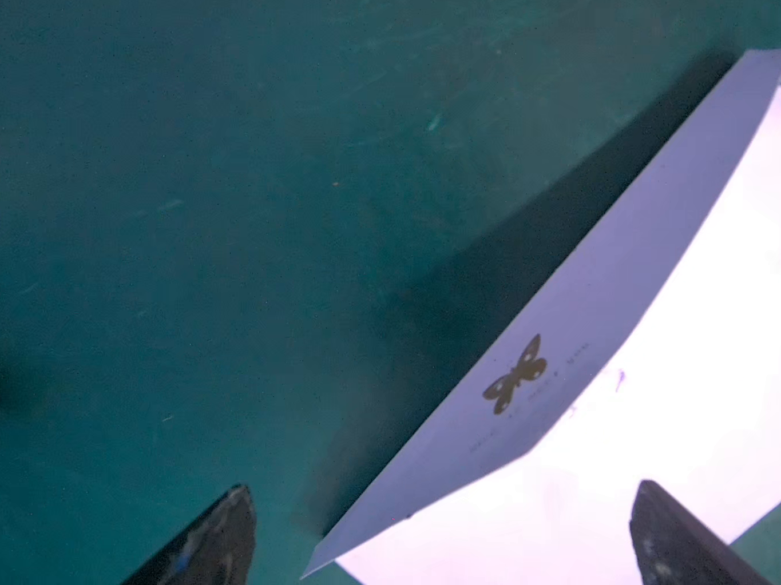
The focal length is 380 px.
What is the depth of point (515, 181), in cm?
12.8
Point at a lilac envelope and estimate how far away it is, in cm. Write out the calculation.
Location: (763, 314)
Endpoints: (533, 296), (757, 522)
Apparent size = sqrt((757 - 533)^2 + (522 - 296)^2) = 318 px
Physical size: about 11.6 cm
Distance from the camera = focal length * physical size / apparent size = 380 * 11.6 / 318 = 13.9 cm
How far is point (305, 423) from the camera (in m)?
0.153
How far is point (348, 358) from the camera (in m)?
0.146
